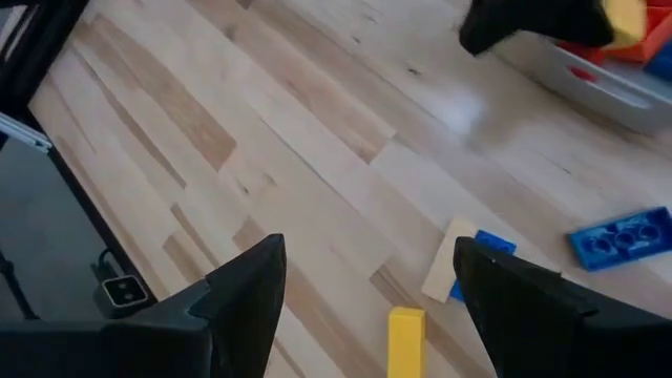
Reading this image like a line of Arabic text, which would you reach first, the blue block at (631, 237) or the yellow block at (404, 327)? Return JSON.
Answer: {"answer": "the blue block"}
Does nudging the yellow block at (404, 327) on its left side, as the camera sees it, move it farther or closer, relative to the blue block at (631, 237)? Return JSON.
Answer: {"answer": "closer"}
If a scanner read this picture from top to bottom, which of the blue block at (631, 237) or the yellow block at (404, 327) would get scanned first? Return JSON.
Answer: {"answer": "the blue block"}
